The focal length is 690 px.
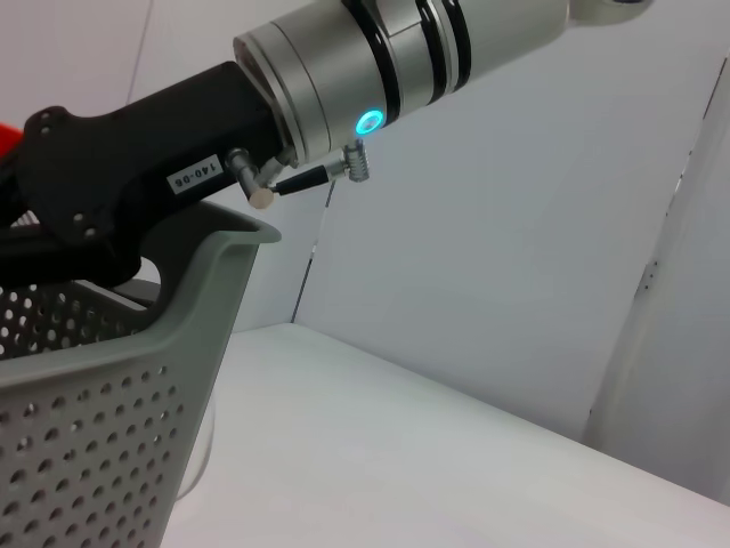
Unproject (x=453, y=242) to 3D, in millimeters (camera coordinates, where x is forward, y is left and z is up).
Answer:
(840, -116, 44)

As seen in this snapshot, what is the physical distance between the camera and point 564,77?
79.0 centimetres

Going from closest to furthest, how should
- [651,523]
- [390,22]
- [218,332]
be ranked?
[390,22] < [218,332] < [651,523]

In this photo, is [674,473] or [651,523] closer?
[651,523]

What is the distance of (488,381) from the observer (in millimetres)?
834

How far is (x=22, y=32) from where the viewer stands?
44.0 centimetres

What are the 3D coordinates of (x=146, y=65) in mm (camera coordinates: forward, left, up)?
(540, 162, 164)

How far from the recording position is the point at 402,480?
0.55 m

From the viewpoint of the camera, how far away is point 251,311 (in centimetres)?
80.5

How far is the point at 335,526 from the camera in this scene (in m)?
0.45

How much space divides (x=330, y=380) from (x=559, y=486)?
0.24 meters

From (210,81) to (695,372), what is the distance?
696 millimetres

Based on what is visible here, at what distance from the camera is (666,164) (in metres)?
0.76

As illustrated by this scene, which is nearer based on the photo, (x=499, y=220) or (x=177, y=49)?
(x=177, y=49)

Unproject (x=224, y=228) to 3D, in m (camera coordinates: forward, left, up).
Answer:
(0.311, 0.060, 0.022)

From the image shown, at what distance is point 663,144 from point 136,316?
629 mm

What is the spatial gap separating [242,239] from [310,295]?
0.65 m

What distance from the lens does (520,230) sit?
813mm

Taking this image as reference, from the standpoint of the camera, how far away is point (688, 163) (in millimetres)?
764

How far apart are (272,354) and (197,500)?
1.084 feet

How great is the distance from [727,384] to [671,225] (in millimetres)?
181

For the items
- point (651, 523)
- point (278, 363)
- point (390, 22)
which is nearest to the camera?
point (390, 22)

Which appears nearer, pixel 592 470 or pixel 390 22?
pixel 390 22
